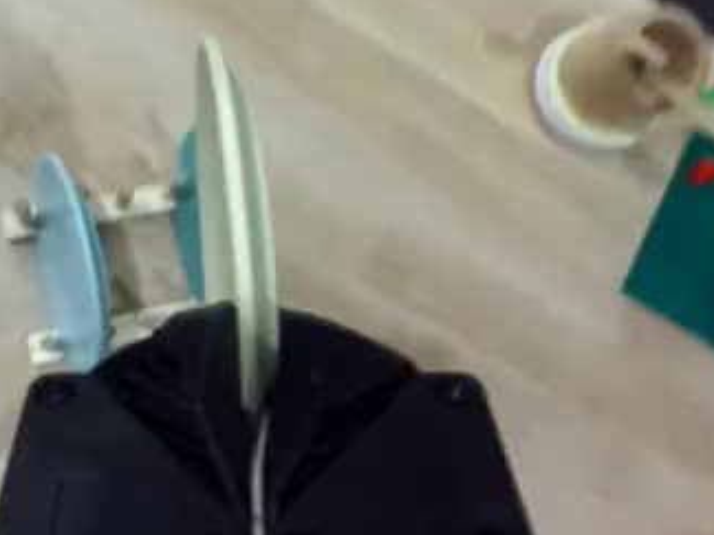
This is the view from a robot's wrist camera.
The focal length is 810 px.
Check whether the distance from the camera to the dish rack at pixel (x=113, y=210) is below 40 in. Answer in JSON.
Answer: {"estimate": true}
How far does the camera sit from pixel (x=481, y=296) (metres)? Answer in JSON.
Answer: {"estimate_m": 0.507}
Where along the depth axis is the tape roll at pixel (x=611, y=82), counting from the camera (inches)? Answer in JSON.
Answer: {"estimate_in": 18.8}
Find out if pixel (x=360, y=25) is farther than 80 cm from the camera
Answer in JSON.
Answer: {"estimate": false}
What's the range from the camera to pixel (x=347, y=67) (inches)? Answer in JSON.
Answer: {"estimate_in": 19.4}
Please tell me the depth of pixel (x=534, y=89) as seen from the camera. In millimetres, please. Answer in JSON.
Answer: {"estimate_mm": 531}
